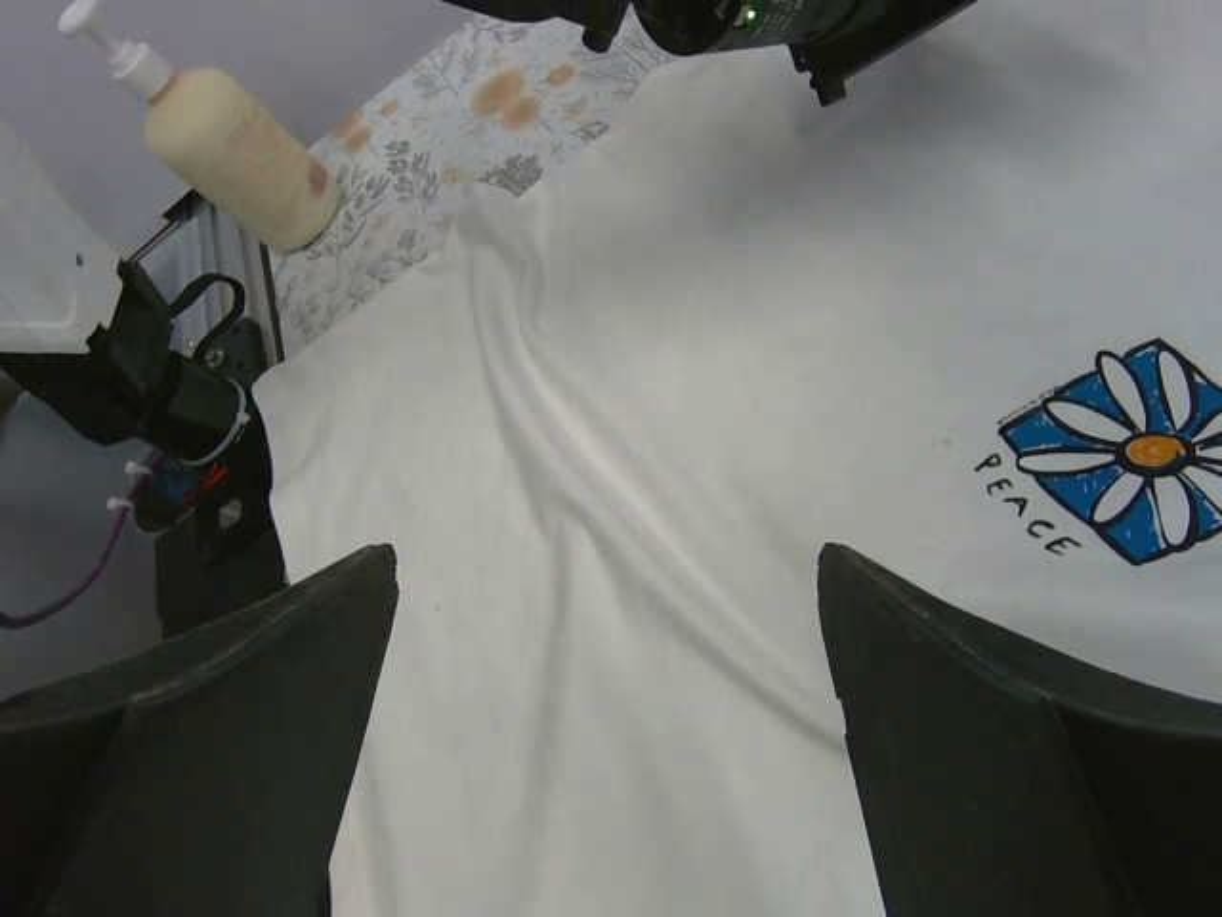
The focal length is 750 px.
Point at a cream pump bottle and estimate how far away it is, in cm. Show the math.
Location: (210, 128)
Edge pixels: (158, 156), (234, 81)
Size in pixels = √((234 − 158)² + (156 − 81)²) = 107 px
Real size ≈ 7.3 cm
Depth = focal length × real size ÷ size in pixels = 750 × 7.3 ÷ 107 = 51.2 cm
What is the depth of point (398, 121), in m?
0.601
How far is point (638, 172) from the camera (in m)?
0.447
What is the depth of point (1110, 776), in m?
0.061
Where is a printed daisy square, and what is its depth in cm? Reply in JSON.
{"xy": [1121, 444], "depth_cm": 27.1}
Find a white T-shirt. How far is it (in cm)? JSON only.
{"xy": [905, 323], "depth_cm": 33.0}
